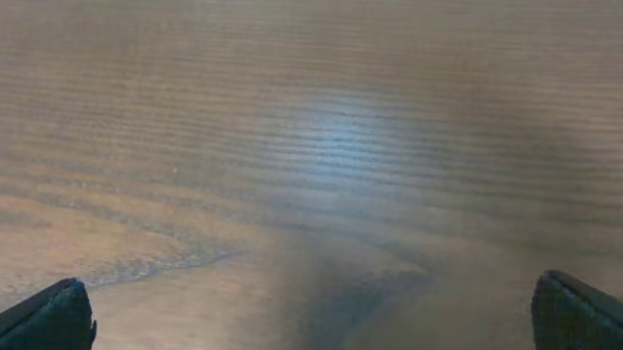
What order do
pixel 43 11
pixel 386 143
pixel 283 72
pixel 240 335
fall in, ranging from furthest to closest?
1. pixel 43 11
2. pixel 283 72
3. pixel 386 143
4. pixel 240 335

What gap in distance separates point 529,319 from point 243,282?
115 millimetres

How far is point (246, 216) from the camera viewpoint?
20.7cm

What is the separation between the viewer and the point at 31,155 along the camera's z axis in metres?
0.222

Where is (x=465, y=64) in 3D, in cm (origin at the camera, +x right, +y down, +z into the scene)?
(8.3, -6.0, 24.6)

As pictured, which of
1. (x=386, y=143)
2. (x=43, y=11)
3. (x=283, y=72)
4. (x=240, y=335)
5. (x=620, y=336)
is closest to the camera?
(x=620, y=336)

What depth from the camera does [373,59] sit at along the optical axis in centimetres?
24.8

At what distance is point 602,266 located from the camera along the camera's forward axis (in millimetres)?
196

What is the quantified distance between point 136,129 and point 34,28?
0.104 metres

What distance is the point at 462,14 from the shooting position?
0.862 ft

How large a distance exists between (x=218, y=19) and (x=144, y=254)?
14.2 centimetres

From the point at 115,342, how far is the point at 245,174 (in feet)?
0.287

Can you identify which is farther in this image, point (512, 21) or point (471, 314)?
point (512, 21)

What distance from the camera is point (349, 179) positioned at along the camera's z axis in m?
0.215

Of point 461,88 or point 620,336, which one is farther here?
point 461,88

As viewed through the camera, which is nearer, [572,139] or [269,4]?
[572,139]

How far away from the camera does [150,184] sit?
0.215 m

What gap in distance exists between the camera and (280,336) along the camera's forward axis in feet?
0.605

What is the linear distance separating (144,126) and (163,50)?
0.051 meters

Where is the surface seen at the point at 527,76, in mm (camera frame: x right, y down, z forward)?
(115, -52, 242)

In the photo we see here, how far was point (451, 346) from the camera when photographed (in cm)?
18.3

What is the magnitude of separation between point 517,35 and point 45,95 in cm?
26.1

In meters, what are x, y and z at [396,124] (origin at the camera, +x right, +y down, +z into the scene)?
(0.042, -0.025, 0.229)
